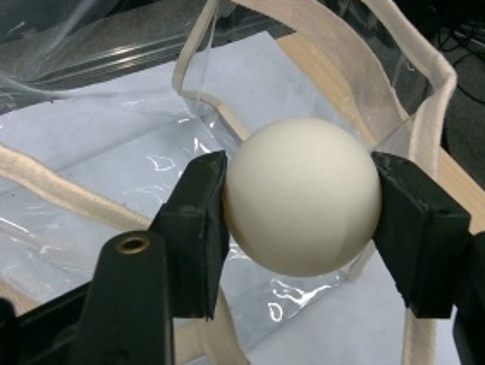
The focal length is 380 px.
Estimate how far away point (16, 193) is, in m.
0.290
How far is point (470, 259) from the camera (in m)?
0.067
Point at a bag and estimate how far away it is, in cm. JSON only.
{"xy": [66, 107], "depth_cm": 33.7}
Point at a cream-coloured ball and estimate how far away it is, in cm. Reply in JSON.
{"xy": [301, 195], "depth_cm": 7.7}
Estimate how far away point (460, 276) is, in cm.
7.1
